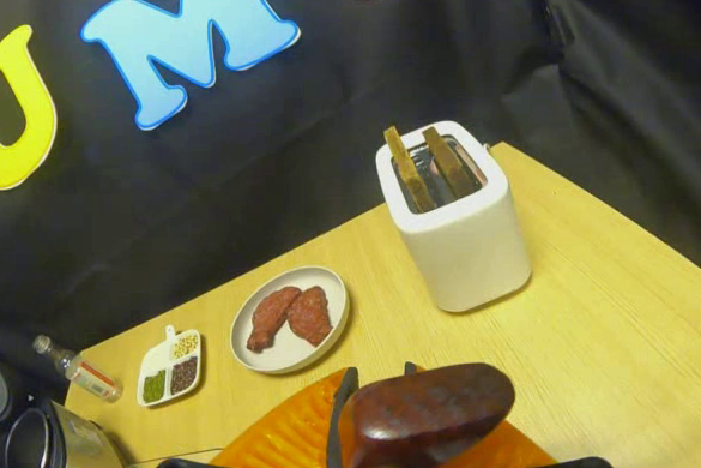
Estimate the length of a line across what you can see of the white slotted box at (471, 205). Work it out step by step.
Actual size ≈ 11.5 cm
Opposite edges: (399, 231), (511, 191)
Apparent size = sqrt((511 - 399)^2 + (231 - 191)^2) = 119 px
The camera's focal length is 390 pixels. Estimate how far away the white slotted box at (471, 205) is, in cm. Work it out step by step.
Distance from the camera = focal length * actual size / apparent size = 390 * 11.5 / 119 = 37.7 cm
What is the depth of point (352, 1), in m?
0.658
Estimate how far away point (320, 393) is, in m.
0.120
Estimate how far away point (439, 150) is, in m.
0.394
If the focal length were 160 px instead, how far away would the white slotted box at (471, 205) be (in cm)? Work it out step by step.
Distance from the camera = focal length * actual size / apparent size = 160 * 11.5 / 119 = 15.5 cm
